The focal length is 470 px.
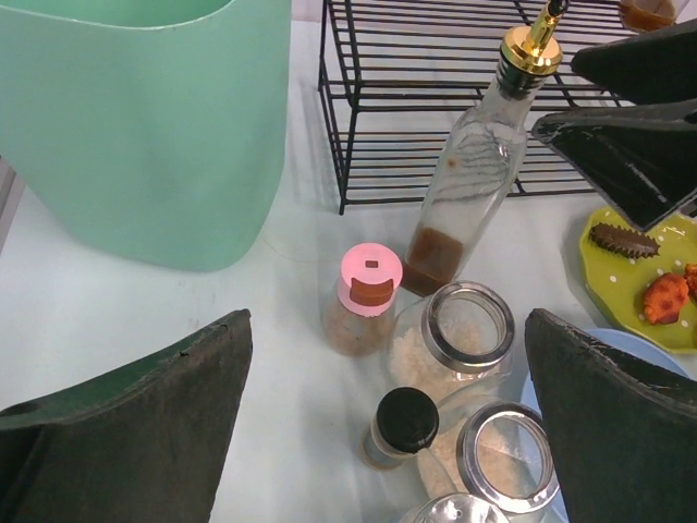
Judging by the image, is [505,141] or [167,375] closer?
[167,375]

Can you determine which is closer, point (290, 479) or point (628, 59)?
point (628, 59)

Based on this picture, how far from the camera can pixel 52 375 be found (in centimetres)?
39.4

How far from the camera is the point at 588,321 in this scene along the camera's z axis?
46.3cm

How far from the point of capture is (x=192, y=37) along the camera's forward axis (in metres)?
0.237

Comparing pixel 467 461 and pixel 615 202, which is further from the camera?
pixel 467 461

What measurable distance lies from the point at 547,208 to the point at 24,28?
49.4 centimetres

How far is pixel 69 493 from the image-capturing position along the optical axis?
2.74 inches

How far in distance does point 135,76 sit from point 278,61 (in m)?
0.127

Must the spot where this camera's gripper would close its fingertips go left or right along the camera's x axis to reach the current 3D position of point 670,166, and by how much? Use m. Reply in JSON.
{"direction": "right", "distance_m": 0.138}

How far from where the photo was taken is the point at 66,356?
402mm

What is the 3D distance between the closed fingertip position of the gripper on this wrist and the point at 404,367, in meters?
0.228

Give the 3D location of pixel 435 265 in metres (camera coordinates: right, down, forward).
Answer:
(0.077, 0.003, 0.410)

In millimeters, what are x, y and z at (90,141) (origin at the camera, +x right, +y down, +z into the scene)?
(-156, -73, 300)

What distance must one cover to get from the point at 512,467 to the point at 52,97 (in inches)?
13.65

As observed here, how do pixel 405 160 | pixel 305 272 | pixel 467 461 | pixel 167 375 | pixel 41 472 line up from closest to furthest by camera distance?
1. pixel 41 472
2. pixel 167 375
3. pixel 467 461
4. pixel 305 272
5. pixel 405 160

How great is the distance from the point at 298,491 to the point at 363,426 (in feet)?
0.229

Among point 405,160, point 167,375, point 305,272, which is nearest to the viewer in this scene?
point 167,375

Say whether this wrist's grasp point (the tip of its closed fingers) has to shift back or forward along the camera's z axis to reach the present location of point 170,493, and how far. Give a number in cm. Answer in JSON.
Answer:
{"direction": "back", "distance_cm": 5.0}

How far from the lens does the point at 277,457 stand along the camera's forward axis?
375mm

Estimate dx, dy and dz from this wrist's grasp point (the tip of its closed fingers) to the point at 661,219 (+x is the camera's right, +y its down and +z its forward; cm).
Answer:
(14.5, -4.0, 7.2)

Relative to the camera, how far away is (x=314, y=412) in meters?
0.395

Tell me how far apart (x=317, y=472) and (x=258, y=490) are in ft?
0.149

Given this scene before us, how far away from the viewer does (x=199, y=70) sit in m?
0.256

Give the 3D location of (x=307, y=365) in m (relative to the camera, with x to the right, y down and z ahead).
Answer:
(-0.035, 0.091, 0.415)

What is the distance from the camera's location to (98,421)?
2.98 inches
